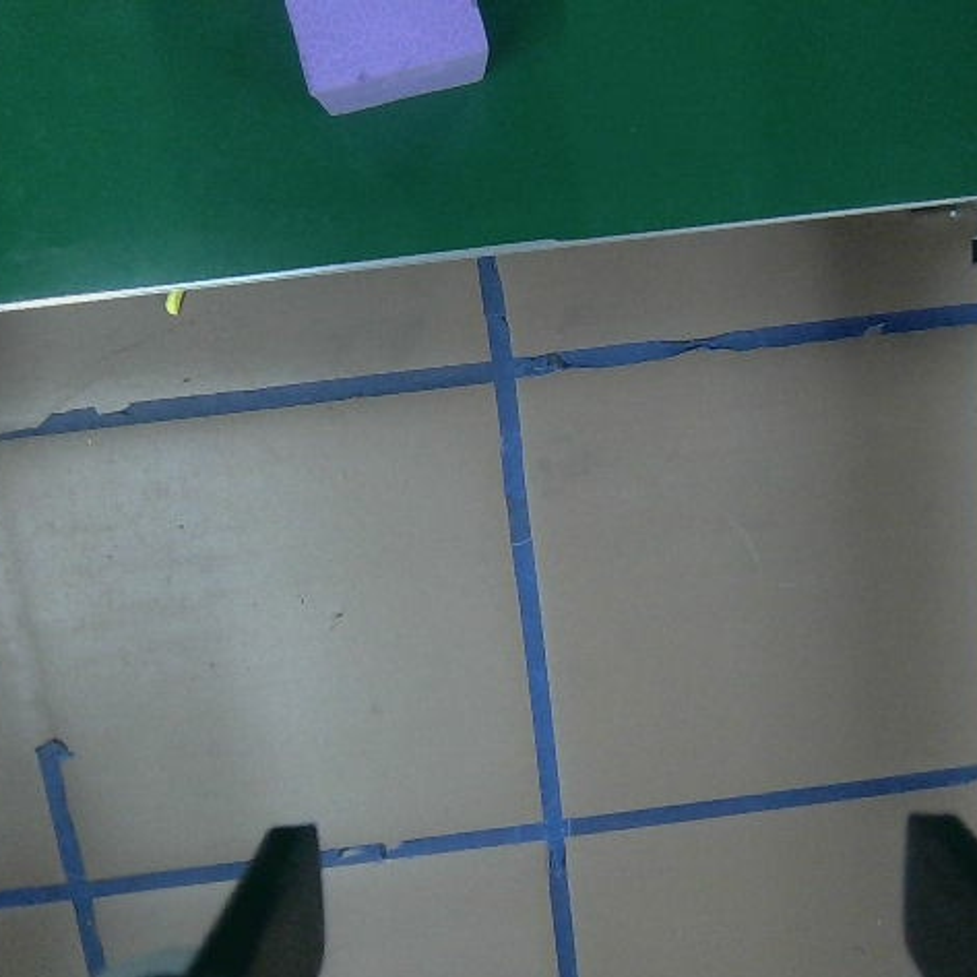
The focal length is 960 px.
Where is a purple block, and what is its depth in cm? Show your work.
Pixel: (372, 52)
Opposite edges: (300, 57), (486, 57)
Apparent size = 486 - 300 = 186 px
Real size ≈ 6.6 cm
Depth = focal length × real size / apparent size = 960 × 6.6 / 186 = 34.1 cm
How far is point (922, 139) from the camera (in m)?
0.380
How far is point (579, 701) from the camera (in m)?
0.500
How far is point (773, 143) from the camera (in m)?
0.375
